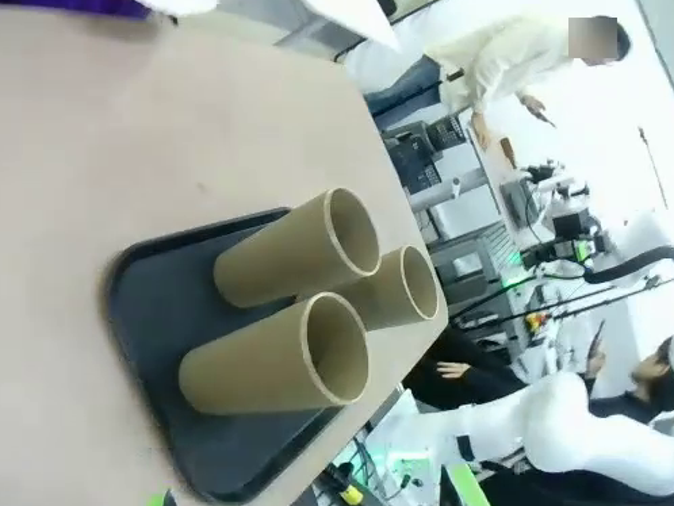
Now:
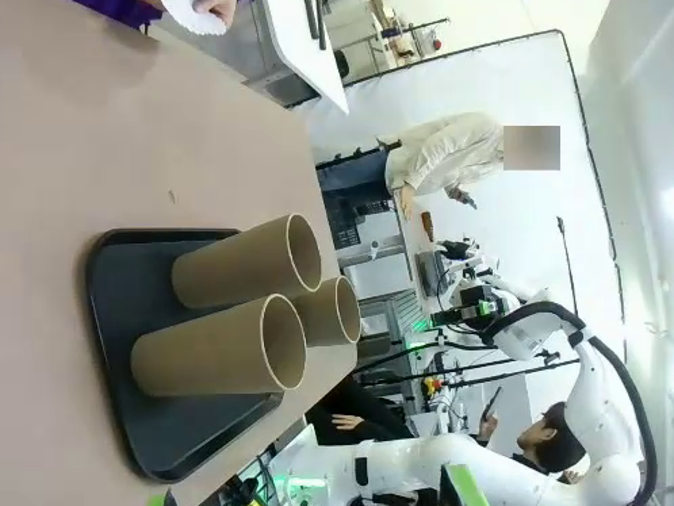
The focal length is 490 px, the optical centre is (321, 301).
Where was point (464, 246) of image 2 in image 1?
[550, 169]
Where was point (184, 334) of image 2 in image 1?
[226, 351]
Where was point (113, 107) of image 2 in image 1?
[113, 109]
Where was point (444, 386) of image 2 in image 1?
[548, 319]
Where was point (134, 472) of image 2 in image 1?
[195, 498]
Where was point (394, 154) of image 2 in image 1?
[457, 87]
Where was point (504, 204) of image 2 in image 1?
[581, 120]
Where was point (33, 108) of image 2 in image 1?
[16, 138]
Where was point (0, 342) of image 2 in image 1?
[25, 399]
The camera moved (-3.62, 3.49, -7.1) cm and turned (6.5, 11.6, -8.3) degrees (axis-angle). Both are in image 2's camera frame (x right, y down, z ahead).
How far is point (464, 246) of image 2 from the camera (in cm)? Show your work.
In image 1: (550, 169)
Lens distortion: too large to triangulate
Depth ≈ 247.8 cm
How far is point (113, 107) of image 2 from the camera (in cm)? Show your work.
In image 1: (113, 109)
Lens distortion: too large to triangulate
Depth ≈ 47.4 cm
